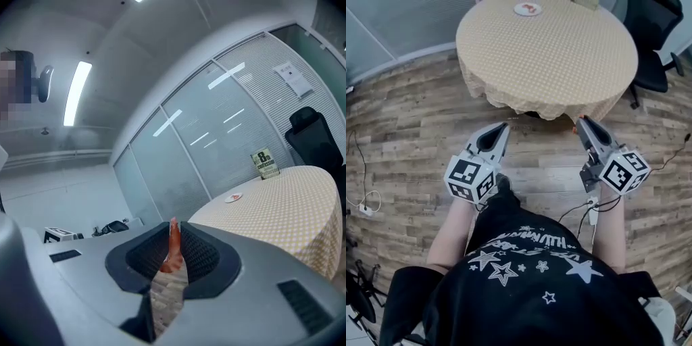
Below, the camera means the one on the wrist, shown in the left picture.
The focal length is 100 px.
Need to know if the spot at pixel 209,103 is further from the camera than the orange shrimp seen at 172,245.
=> yes
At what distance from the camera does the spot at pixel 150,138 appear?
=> 1.78 m
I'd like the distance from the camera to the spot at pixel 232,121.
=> 1.04 m
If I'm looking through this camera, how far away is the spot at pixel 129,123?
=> 2.04 m
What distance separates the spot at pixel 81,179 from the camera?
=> 2.15 m
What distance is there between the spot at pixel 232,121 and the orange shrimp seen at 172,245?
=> 1.37 m
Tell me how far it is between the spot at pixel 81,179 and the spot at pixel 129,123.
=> 1.89 m
